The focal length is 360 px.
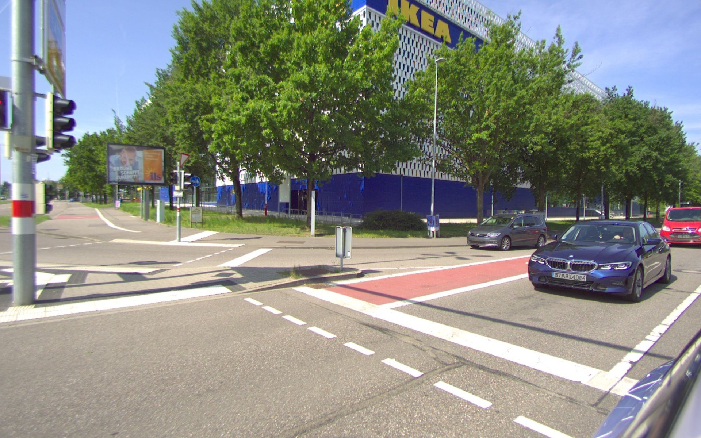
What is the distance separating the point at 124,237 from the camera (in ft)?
56.3

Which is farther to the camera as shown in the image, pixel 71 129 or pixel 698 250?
pixel 698 250

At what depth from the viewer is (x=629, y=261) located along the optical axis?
6340mm

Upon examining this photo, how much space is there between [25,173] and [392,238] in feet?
49.5

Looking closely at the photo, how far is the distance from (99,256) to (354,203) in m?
28.8

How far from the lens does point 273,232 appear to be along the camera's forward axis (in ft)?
65.3

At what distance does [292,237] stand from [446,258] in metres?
8.50

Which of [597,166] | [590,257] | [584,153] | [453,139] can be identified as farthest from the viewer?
[597,166]

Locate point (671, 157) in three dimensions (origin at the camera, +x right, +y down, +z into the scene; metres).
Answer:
(37.39, -6.32, 41.54)

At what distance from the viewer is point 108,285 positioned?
22.9 feet

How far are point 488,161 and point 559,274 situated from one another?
2068 centimetres

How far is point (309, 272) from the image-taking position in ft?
27.5

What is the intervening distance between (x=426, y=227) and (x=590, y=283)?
1830 cm

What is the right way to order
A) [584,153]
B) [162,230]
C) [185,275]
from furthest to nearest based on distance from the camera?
[584,153], [162,230], [185,275]

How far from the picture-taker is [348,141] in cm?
1939

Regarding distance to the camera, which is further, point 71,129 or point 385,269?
point 385,269

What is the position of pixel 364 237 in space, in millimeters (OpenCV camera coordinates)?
(988, 1179, 19407)

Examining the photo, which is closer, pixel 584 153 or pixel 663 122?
pixel 584 153

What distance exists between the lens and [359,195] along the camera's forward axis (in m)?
37.9

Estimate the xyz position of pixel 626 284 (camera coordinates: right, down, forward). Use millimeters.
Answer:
(4857, 1157, 6279)

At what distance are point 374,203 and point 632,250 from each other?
31907mm

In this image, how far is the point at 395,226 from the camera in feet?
81.1

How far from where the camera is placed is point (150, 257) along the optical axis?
1114 centimetres
